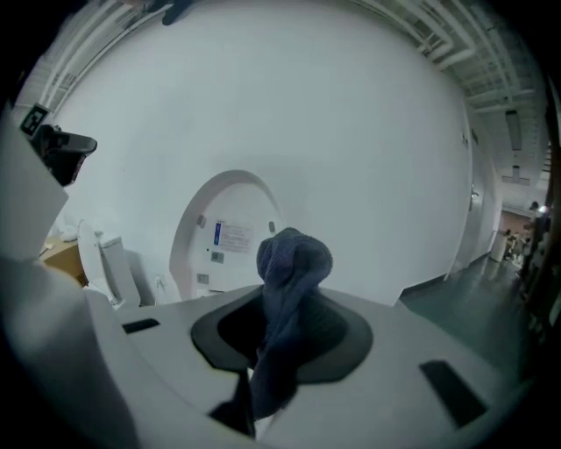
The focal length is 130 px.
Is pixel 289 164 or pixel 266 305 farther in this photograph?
pixel 289 164

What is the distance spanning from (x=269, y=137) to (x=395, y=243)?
832 mm

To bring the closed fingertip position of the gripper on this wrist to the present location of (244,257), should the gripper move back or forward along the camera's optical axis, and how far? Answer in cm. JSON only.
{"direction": "forward", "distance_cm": 34.4}

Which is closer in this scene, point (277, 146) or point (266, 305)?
point (266, 305)

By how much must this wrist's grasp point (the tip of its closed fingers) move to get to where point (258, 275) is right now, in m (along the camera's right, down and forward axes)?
(-0.080, 0.145, 0.349)

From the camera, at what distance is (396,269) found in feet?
2.099

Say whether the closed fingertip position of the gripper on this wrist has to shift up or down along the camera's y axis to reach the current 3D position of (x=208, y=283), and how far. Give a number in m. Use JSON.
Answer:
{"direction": "down", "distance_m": 0.186}

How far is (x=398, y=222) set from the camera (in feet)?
1.887

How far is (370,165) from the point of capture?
0.503 meters

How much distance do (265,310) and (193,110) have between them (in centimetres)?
72.9

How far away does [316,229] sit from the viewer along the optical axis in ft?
1.753

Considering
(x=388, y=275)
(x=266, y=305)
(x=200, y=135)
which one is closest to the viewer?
(x=266, y=305)

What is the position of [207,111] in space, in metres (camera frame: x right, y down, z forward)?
(-0.311, -0.458, 0.412)

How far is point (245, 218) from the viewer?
1.469 feet

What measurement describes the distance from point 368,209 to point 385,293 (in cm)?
58.9

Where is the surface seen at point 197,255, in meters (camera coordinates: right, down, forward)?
(-0.315, 0.128, 0.436)

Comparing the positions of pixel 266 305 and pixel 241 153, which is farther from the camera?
pixel 241 153

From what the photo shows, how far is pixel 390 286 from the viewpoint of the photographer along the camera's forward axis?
65.2cm

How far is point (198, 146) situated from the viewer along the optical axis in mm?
439

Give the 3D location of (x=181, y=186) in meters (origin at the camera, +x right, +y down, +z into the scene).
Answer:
(-0.421, -0.147, 0.463)

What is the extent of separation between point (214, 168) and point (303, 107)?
43.9 centimetres

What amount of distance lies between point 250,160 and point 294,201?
235 millimetres

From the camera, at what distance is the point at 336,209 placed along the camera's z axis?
0.534 m

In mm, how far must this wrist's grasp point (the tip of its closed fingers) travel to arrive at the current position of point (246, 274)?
394

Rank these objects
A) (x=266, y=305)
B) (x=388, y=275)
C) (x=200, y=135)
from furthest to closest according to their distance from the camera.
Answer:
(x=388, y=275), (x=200, y=135), (x=266, y=305)

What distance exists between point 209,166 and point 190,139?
15.6 cm

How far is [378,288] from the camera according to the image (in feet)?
2.106
